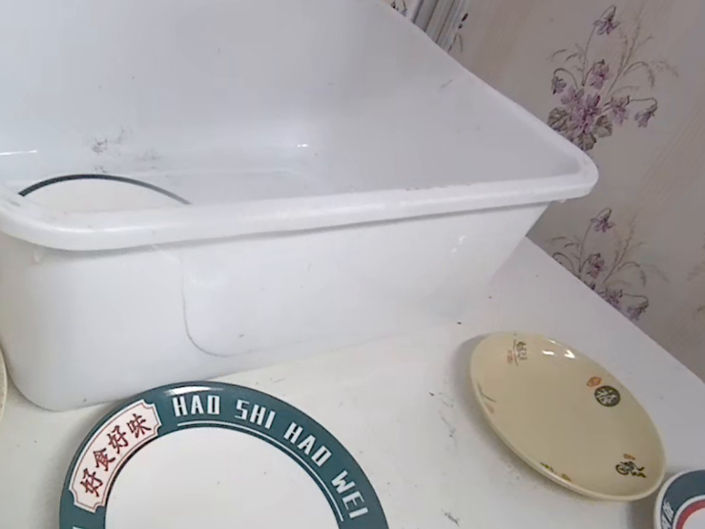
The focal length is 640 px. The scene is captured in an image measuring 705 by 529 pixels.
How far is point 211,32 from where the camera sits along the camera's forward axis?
585mm

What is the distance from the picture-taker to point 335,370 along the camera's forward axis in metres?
0.470

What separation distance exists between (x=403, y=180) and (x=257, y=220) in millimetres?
325

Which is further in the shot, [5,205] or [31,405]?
[31,405]

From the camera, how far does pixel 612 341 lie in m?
0.643

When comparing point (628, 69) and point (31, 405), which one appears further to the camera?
point (628, 69)

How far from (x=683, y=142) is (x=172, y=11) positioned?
50.7 centimetres

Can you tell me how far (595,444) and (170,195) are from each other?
38.7 centimetres

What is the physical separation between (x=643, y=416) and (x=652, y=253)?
263 mm

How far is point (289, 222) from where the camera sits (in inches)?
12.76

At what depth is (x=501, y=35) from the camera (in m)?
0.839

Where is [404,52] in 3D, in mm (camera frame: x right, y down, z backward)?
(36, -169, -623)

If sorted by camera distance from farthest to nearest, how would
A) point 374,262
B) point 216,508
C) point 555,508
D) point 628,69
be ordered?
point 628,69
point 555,508
point 374,262
point 216,508

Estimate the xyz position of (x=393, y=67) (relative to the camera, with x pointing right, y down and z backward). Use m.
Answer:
(0.028, -0.160, -0.632)

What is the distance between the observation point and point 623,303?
2.571 feet

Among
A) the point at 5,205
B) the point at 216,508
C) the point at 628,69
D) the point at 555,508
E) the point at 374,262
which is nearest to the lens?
the point at 5,205

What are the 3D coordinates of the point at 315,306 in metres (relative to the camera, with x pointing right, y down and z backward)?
(-0.027, 0.026, -0.409)

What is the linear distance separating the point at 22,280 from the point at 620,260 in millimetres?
666

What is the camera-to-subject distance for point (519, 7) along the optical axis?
82.2 cm

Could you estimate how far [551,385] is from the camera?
21.65 inches

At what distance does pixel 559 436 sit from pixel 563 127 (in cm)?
40.3

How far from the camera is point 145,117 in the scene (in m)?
0.581
